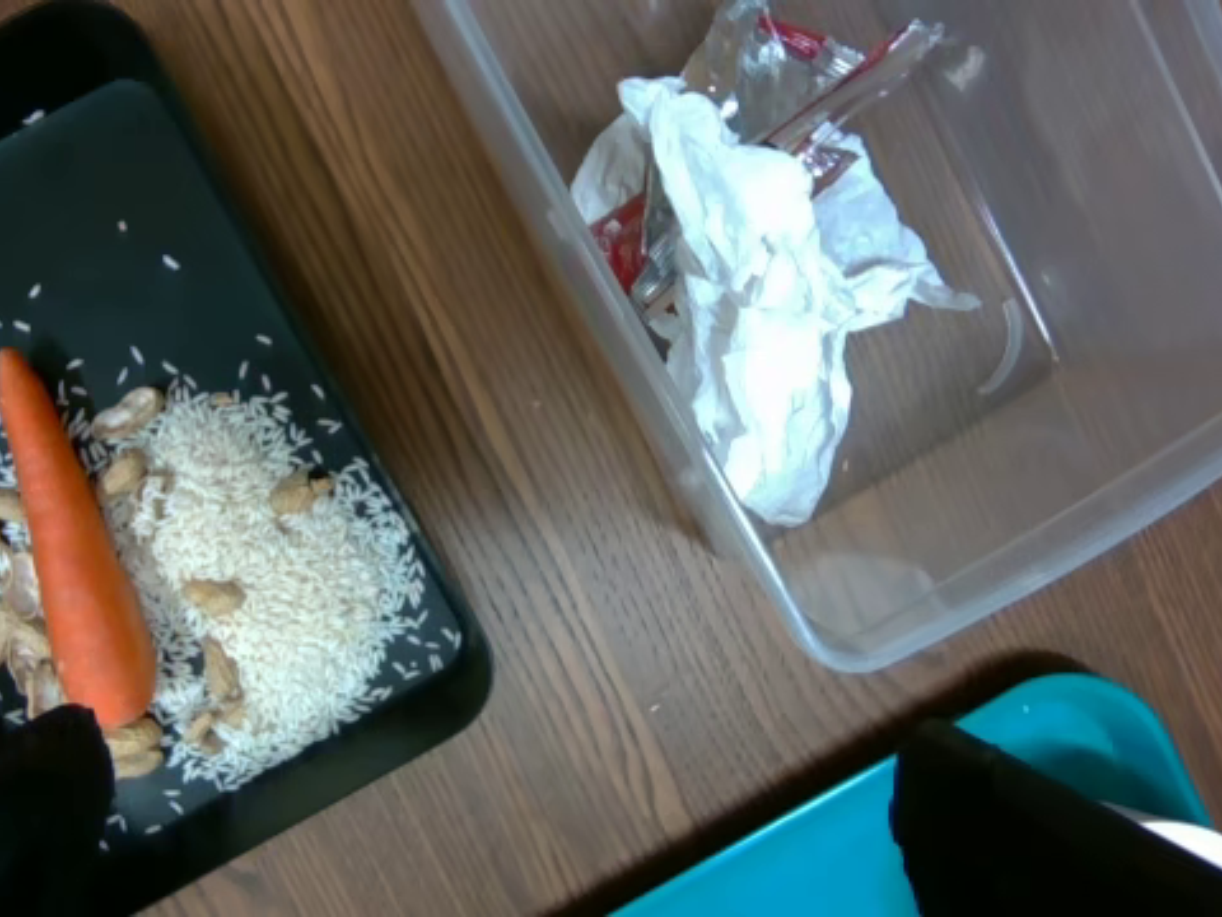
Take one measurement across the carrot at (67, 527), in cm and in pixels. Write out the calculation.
Physical size ~ 13.5 cm
Opposite edges: (18, 353), (124, 725)
Apparent size = sqrt((124 - 18)**2 + (725 - 353)**2) = 387 px
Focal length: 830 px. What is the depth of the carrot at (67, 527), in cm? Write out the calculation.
Distance from the camera = focal length * physical size / apparent size = 830 * 13.5 / 387 = 29.0 cm
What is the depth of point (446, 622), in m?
0.32
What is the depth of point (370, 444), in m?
0.30
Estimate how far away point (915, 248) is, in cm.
30.9
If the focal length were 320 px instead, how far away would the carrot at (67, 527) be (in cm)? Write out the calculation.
Distance from the camera = focal length * physical size / apparent size = 320 * 13.5 / 387 = 11.2 cm
